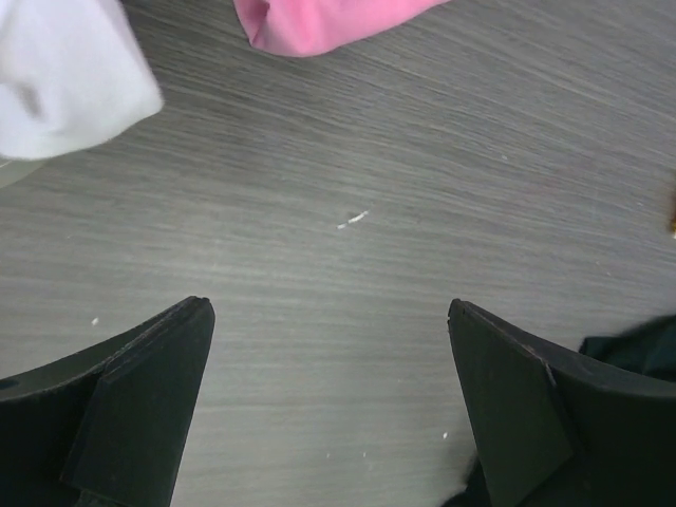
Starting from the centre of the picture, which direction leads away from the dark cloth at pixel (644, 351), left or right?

Left.

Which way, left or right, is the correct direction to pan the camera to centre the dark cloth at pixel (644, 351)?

Right.

